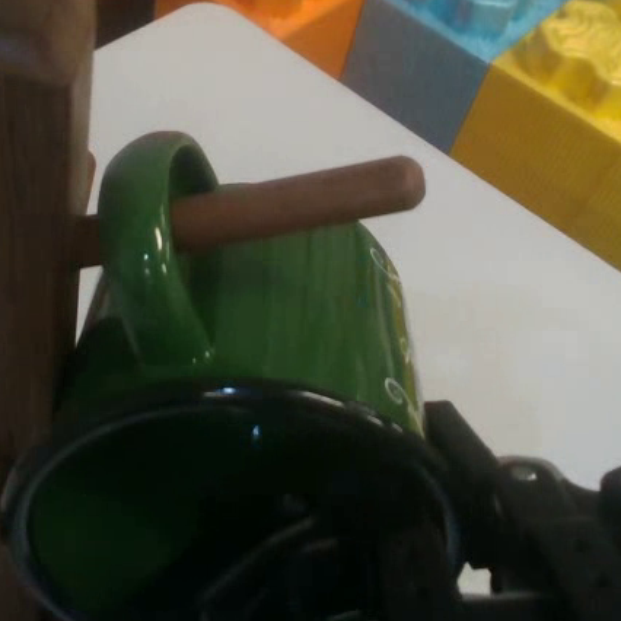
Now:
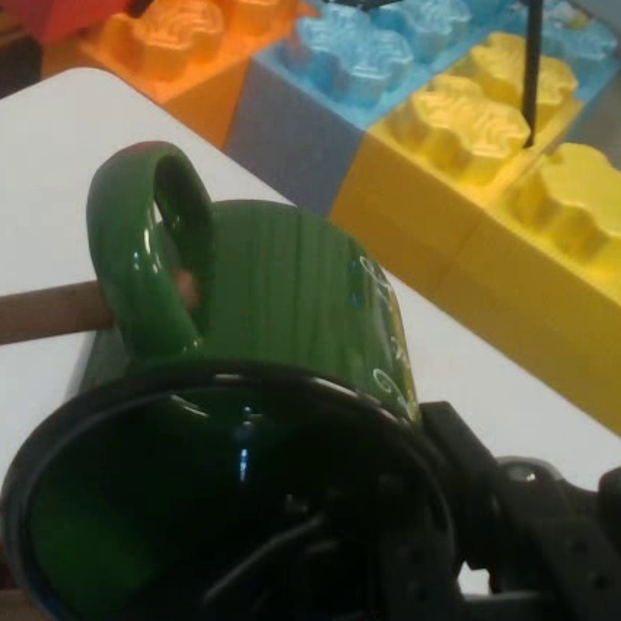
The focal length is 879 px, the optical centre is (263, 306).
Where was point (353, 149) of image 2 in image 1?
[477, 82]
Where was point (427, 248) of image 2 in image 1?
[556, 187]
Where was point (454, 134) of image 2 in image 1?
[589, 64]
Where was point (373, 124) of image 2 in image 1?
[499, 56]
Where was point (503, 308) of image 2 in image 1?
out of view
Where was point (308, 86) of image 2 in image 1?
[428, 17]
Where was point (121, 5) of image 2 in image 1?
out of view
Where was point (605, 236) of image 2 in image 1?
out of view
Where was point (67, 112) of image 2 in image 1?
[188, 48]
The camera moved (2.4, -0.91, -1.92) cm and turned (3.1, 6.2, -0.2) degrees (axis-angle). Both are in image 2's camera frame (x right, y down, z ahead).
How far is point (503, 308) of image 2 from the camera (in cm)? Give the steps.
In image 1: out of view, so can't triangulate
Depth by eye ≈ 102.7 cm
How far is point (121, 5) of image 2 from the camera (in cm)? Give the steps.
In image 1: out of view, so can't triangulate
Depth by eye ≈ 95.0 cm
